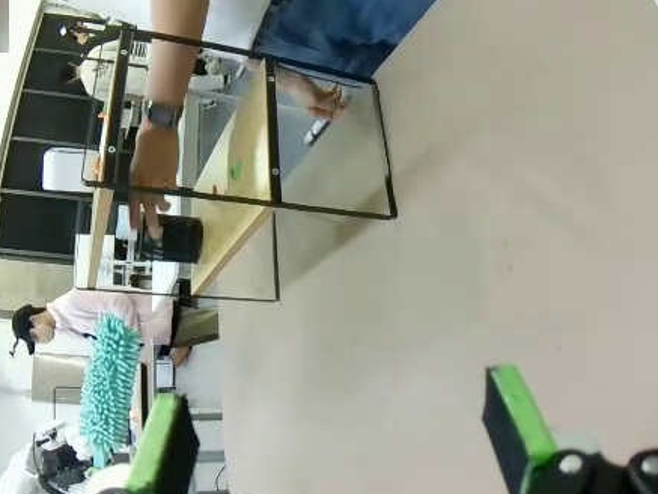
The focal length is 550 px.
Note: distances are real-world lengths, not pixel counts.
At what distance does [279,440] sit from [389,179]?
0.532 m

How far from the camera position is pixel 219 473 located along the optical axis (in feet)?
9.175

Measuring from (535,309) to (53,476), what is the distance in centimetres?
108.1

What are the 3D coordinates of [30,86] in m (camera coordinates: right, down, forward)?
(-3.691, -1.955, 5.775)

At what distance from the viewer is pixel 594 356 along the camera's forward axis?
14.82 inches

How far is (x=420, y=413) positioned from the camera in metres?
0.571

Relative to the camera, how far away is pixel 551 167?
42.7cm

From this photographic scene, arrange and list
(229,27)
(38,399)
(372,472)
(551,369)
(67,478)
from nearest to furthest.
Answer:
(551,369), (372,472), (229,27), (67,478), (38,399)

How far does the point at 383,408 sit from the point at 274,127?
358 millimetres

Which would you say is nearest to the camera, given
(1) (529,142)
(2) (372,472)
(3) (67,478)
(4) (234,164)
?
(1) (529,142)

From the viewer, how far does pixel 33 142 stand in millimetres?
5725

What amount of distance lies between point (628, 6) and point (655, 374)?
0.278 metres

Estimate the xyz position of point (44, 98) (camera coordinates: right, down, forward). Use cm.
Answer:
(-351.0, -180.2, 585.0)

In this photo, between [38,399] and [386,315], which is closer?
[386,315]

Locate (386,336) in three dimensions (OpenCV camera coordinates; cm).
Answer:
(6.9, 10.9, 64.7)

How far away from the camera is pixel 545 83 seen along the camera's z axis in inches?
17.09

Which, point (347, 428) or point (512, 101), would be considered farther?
point (347, 428)

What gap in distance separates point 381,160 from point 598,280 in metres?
0.362

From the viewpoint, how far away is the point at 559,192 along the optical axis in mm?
420

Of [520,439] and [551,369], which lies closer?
[520,439]

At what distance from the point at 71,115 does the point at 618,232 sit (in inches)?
266.39

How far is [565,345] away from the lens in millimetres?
404

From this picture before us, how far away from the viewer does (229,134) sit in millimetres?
757
